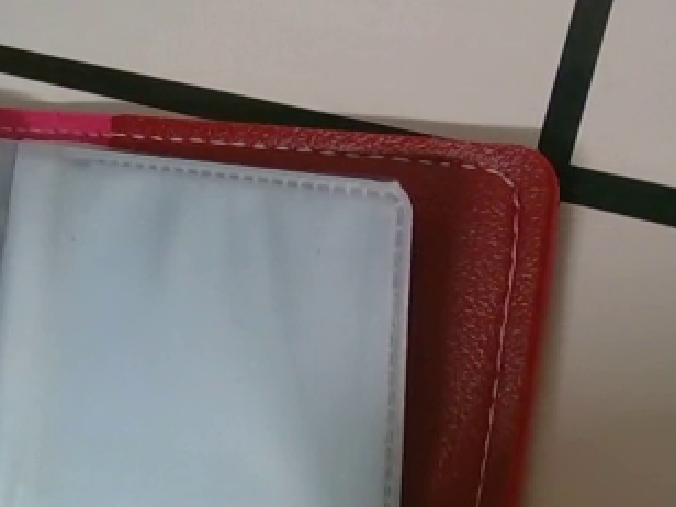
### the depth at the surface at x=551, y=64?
9 cm from the camera.

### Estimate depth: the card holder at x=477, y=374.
9 cm from the camera.

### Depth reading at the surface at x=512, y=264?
9 cm or so.

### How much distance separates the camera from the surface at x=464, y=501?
I'd say 9 cm.

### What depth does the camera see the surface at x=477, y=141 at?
9 cm or so.

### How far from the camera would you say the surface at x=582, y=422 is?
It's about 9 cm away.

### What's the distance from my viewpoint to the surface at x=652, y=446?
Depth: 9 cm.

